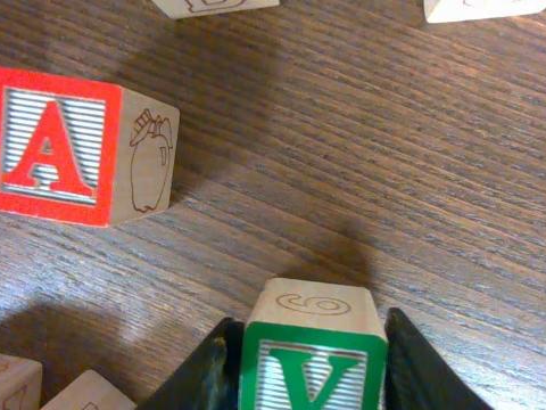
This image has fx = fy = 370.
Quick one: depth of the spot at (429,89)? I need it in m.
That's 0.098m.
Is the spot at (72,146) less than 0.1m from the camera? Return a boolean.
true
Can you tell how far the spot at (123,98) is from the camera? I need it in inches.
3.2in.
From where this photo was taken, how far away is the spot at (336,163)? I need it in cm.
Roughly 10.4cm.
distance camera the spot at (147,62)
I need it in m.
It's about 0.109m away.
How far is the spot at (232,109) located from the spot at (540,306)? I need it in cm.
Around 10.5cm, point to point.
